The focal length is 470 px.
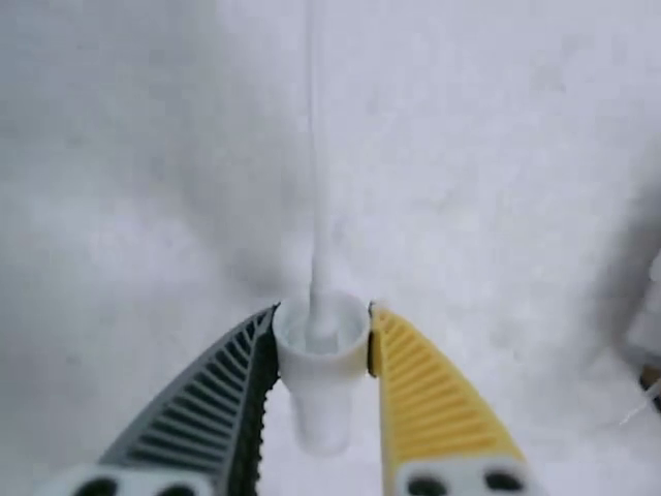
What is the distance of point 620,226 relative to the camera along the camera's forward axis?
145 millimetres

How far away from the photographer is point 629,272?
0.500 feet

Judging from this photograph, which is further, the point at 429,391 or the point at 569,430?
the point at 569,430

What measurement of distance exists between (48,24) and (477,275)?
0.459ft

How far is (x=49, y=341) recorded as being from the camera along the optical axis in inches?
6.34

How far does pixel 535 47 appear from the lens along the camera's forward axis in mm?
121

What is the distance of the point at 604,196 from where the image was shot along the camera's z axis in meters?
0.141

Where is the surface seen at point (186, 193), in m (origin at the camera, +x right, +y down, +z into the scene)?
(-0.043, -0.016, 0.138)

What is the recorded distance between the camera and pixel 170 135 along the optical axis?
0.428 ft

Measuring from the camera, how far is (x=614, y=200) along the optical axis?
0.463ft

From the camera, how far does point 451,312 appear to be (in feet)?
0.518

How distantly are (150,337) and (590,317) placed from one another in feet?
0.494

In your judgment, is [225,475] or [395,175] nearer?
[225,475]

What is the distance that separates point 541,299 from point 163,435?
0.125 metres

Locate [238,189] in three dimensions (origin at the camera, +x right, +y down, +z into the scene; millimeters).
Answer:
(-27, -18, 137)

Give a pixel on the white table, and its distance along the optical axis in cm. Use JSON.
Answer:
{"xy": [516, 154], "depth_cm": 13.4}

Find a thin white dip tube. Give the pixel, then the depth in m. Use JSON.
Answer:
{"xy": [314, 154], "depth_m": 0.133}

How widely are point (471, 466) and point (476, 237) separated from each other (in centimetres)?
8.1

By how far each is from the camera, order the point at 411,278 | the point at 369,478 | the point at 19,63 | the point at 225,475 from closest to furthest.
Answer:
the point at 225,475 → the point at 19,63 → the point at 411,278 → the point at 369,478
